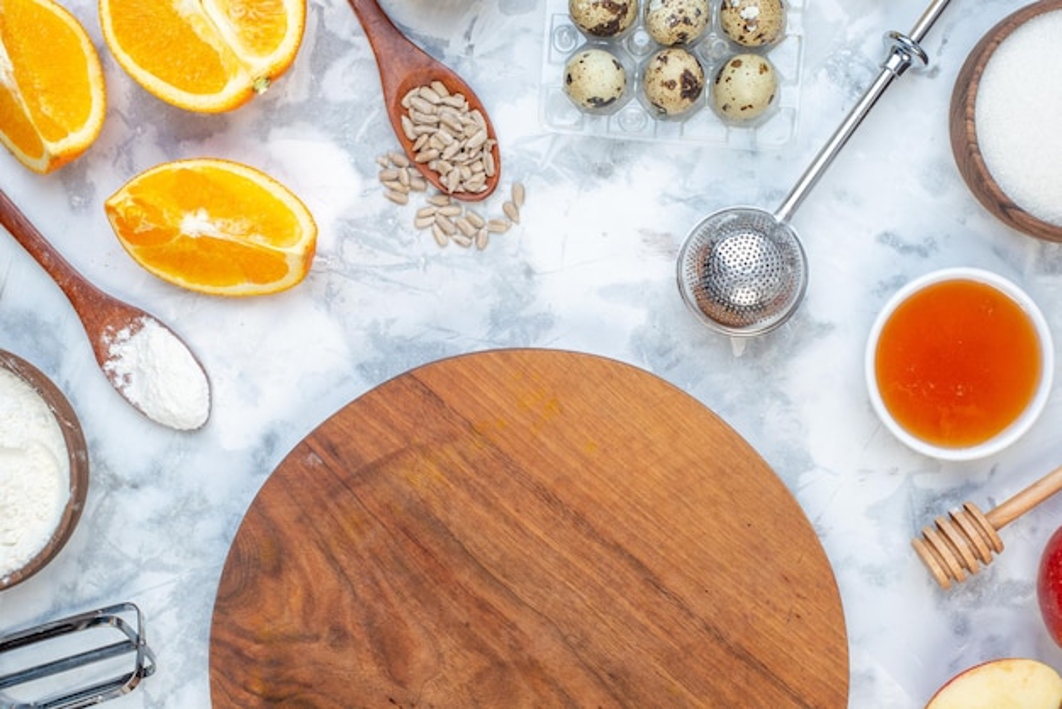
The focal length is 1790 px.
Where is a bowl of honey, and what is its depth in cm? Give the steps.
Position in the image: (959, 363)
Endpoints: (923, 453), (996, 275)
Span in the image = √((996 − 923)² + (453 − 275)²) = 192 px
Actual span ≈ 6.9 cm
Depth = focal length × actual span / span in the image = 1790 × 6.9 / 192 = 64.3 cm
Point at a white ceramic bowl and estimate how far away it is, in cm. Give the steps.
Position in the image: (1013, 424)
Endpoints: (955, 458), (972, 268)
Span in the image = √((972 − 955)² + (458 − 268)²) = 191 px
Actual span ≈ 6.8 cm
Depth = focal length × actual span / span in the image = 1790 × 6.8 / 191 = 63.7 cm
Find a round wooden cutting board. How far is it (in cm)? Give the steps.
Position in the image: (526, 553)
Endpoints: (231, 553), (827, 563)
Span in the image = √((827 − 231)² + (563 − 553)²) = 596 px
Actual span ≈ 20.9 cm
Depth = focal length × actual span / span in the image = 1790 × 20.9 / 596 = 62.8 cm
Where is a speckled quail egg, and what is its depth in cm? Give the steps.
Position in the image: (672, 82)
Endpoints: (667, 116), (677, 48)
Span in the image = √((677 − 667)² + (116 − 48)²) = 69 px
Actual span ≈ 2.5 cm
Depth = focal length × actual span / span in the image = 1790 × 2.5 / 69 = 64.9 cm
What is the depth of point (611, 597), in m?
0.628
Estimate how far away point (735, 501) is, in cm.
62.5
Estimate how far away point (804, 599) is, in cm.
62.5
